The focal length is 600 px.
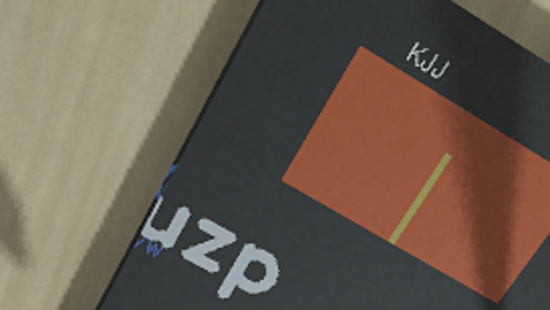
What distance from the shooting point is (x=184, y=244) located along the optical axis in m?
0.119

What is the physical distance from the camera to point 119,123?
12.6 centimetres

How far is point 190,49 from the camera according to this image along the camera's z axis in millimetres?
123

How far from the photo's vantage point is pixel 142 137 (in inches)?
4.97

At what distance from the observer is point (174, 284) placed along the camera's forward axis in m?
0.121
